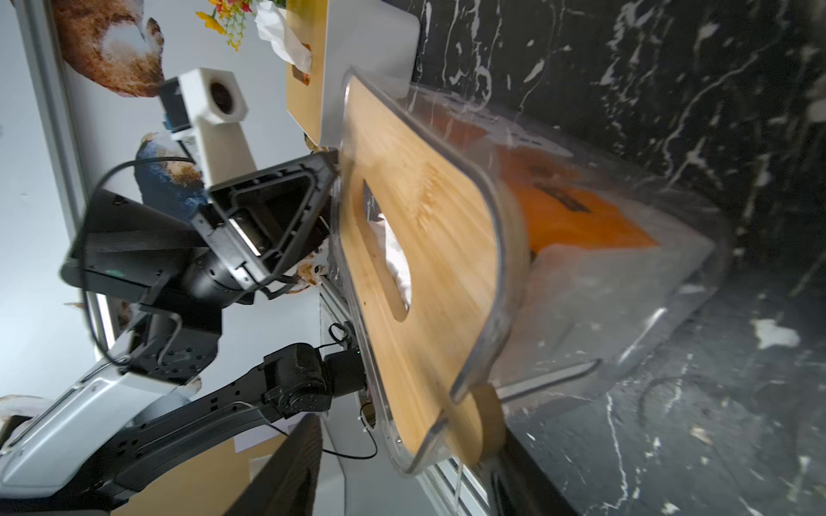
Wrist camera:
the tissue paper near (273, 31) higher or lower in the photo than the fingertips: Higher.
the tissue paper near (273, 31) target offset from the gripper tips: 12.6 centimeters left / 15.0 centimeters up / 28.0 centimeters forward.
